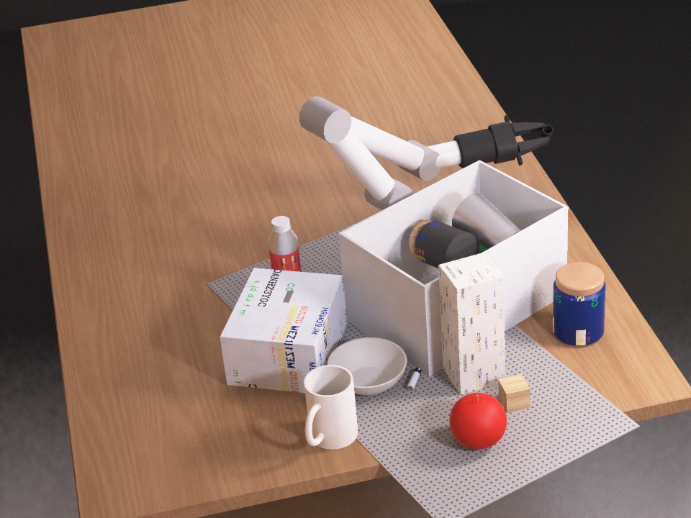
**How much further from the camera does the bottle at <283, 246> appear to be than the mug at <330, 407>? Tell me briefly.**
Measured from the camera, the bottle at <283, 246> sits behind the mug at <330, 407> by 1.0 ft.

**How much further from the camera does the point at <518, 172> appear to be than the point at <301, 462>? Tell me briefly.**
Measured from the camera, the point at <518, 172> sits behind the point at <301, 462> by 1.9 ft.

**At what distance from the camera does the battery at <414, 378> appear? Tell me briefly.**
From the viewpoint of this photo, the battery at <414, 378> is 7.3 ft away.

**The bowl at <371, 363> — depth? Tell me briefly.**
From where the picture was taken, the bowl at <371, 363> is about 7.4 ft away.

